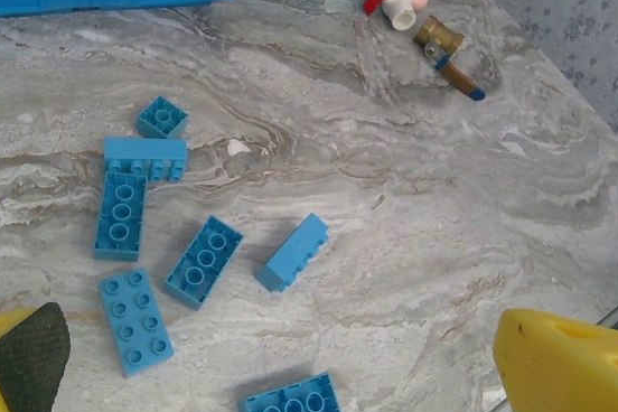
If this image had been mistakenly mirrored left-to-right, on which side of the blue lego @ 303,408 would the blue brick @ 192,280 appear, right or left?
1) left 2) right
2
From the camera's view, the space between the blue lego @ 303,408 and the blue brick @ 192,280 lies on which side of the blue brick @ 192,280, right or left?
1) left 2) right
2
